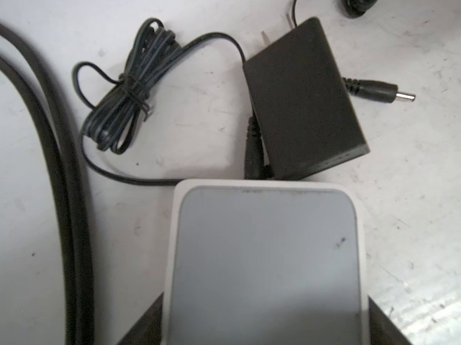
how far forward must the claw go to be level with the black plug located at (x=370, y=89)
approximately 49 mm
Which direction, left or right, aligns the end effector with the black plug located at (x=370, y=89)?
right
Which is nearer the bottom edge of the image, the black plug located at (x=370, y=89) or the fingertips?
the fingertips
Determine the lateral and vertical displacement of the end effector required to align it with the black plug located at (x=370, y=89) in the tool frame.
51 mm to the right, 69 mm up
